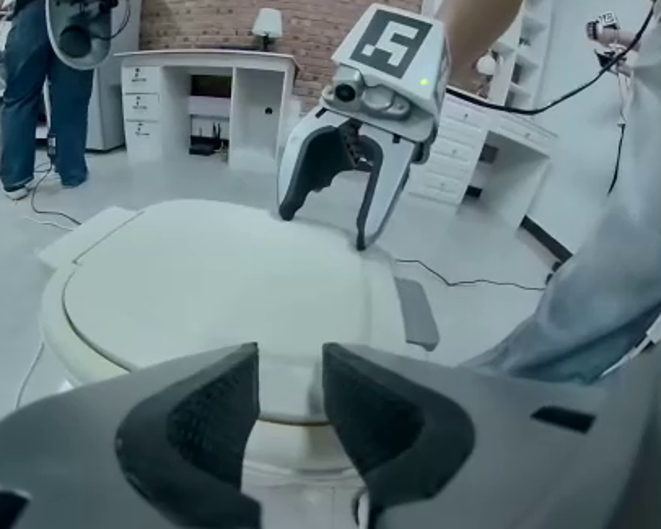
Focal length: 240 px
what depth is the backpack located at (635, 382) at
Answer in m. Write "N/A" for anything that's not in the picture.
N/A
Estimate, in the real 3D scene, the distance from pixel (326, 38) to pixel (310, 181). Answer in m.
1.97 m
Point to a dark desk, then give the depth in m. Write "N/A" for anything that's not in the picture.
N/A
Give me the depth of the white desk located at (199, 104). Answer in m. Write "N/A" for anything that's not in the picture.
1.52 m
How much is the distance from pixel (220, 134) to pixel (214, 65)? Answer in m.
0.75 m
